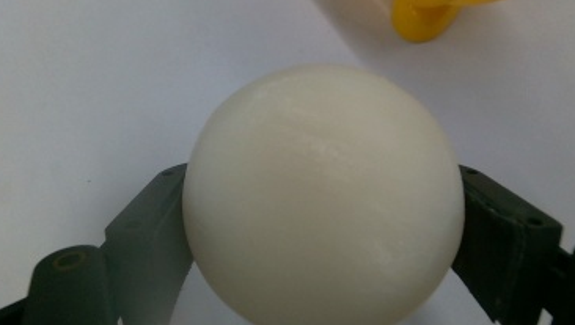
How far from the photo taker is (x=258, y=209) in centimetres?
6.9

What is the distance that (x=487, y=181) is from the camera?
84 mm

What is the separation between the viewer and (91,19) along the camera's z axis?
0.20 m

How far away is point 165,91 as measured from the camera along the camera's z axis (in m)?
0.18

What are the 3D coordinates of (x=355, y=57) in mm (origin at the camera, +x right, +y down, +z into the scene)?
(35, -54, 176)

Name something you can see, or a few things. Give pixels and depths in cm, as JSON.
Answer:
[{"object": "cream-white ball", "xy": [322, 203], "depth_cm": 6.7}]

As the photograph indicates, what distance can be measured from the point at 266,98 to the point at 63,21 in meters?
0.19

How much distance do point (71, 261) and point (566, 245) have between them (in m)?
0.18

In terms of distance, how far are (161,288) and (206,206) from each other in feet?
0.06

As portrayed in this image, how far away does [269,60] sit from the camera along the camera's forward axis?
0.18 meters

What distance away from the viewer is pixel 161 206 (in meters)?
0.07

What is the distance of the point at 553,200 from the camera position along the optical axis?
0.15 metres

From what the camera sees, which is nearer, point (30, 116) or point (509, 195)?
point (509, 195)

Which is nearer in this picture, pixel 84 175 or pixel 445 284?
pixel 445 284

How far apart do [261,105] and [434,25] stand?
13.2cm

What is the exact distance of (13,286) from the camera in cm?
16.7

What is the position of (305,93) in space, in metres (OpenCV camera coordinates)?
(0.004, -0.014, 0.071)

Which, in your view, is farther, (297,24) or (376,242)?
(297,24)
